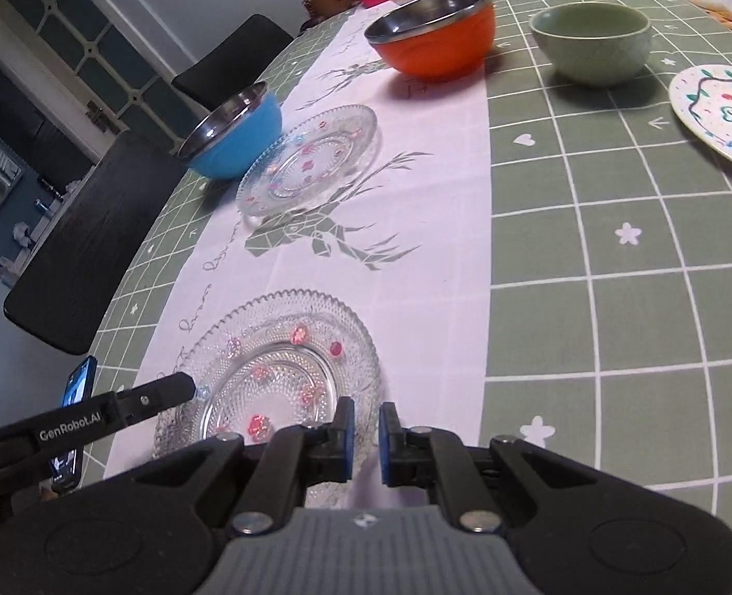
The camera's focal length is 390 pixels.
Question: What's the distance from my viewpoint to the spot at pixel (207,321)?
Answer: The camera is 286 mm from the spot at pixel (207,321).

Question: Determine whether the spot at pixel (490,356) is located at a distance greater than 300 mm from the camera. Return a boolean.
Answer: False

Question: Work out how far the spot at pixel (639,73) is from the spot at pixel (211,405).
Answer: My estimate is 388 mm.

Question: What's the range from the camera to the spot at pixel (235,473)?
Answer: Its depth is about 77 mm.

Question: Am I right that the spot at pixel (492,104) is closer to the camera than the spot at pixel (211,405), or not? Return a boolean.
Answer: False

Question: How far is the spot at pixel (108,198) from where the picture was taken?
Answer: Somewhere near 562 mm.

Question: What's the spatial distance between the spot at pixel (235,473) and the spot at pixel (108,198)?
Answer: Close to 680 mm.

